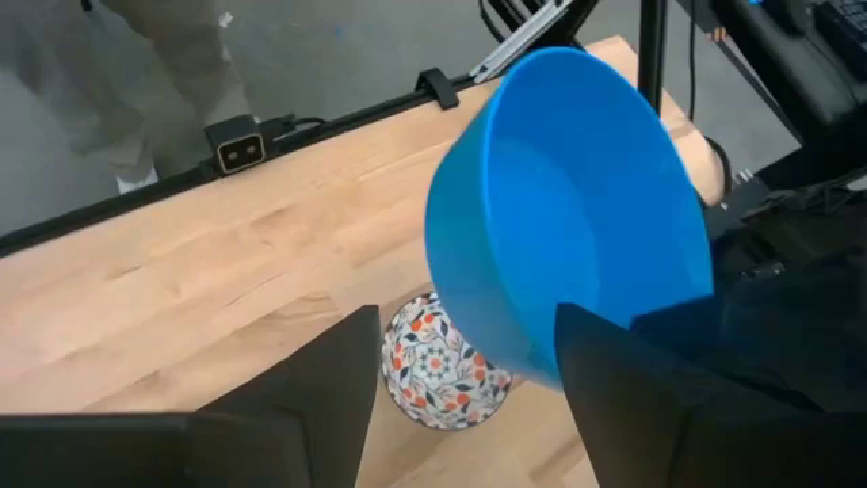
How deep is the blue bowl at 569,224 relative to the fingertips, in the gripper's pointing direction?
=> 8.5 cm ahead.
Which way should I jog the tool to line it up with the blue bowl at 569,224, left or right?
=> Confirmed: right.
